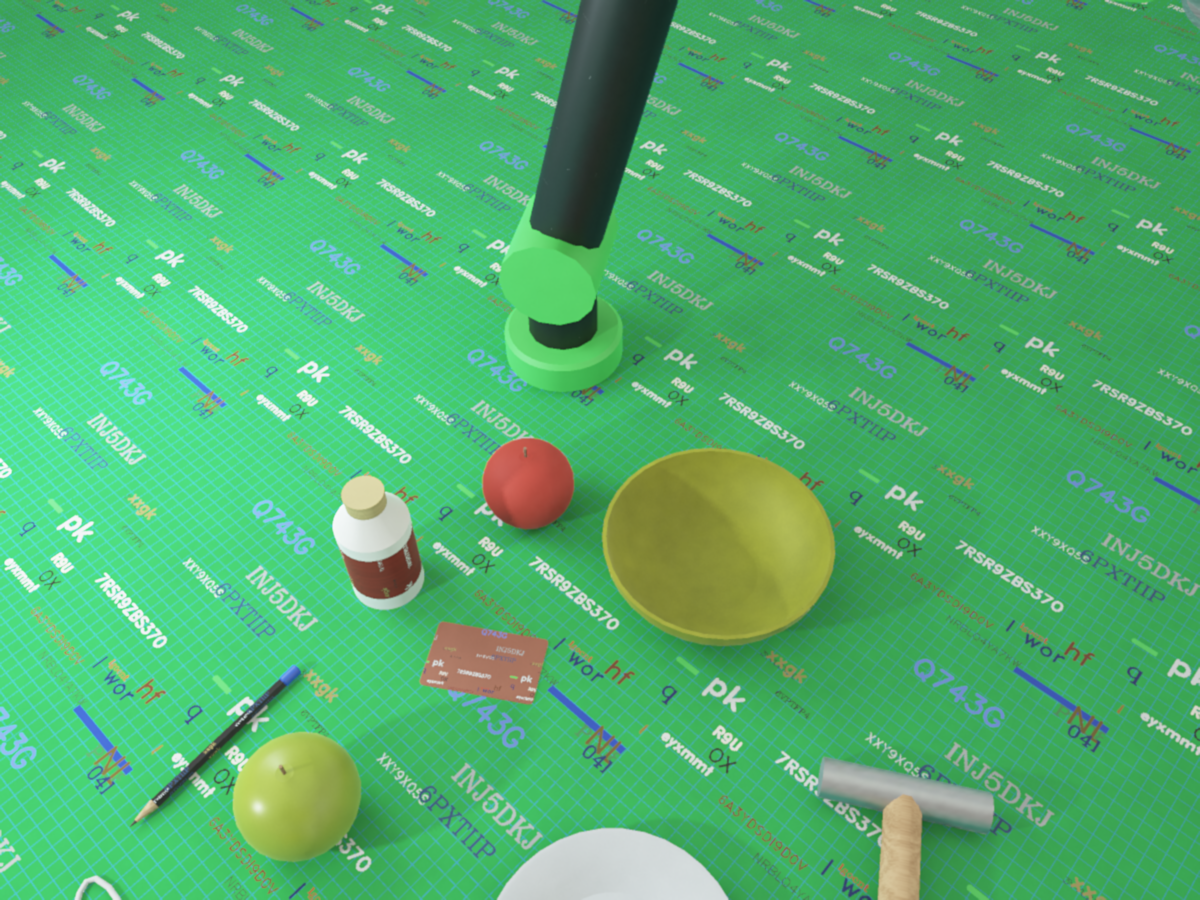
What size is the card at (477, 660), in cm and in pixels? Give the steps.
Actual size ~ 8.6 cm
Edges: (429, 652), (540, 672)
Apparent size = sqrt((540 - 429)**2 + (672 - 652)**2) = 113 px
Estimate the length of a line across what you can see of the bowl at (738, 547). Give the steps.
Actual size ~ 17.5 cm
Edges: (603, 547), (834, 547)
Apparent size = 834 - 603 = 231 px
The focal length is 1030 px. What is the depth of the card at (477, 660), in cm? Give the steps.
Depth = focal length * actual size / apparent size = 1030 * 8.6 / 113 = 78.4 cm
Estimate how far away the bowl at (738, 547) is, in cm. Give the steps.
Depth = focal length * actual size / apparent size = 1030 * 17.5 / 231 = 78.0 cm
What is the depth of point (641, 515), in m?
0.830
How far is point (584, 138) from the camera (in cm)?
75.6
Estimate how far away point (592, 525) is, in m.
0.850
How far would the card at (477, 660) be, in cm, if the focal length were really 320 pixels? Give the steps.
Depth = focal length * actual size / apparent size = 320 * 8.6 / 113 = 24.4 cm
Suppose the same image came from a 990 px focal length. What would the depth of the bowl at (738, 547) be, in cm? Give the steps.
Depth = focal length * actual size / apparent size = 990 * 17.5 / 231 = 75.0 cm
